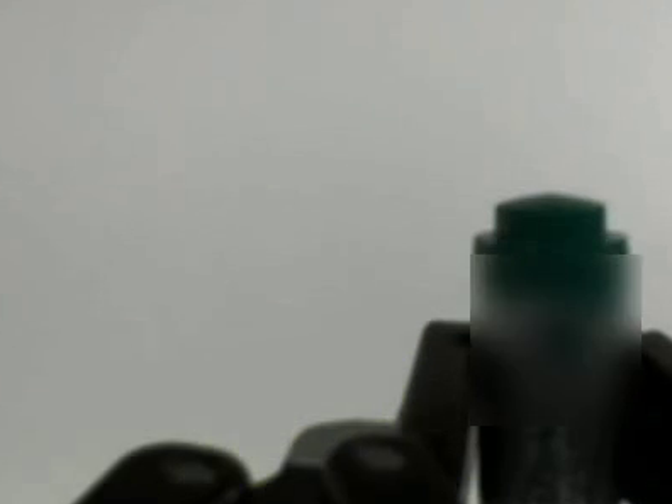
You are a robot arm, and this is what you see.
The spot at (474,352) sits 15.8 centimetres from the camera.
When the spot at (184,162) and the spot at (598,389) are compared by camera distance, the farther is the spot at (184,162).
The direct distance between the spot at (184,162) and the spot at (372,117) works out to 5.9 centimetres.
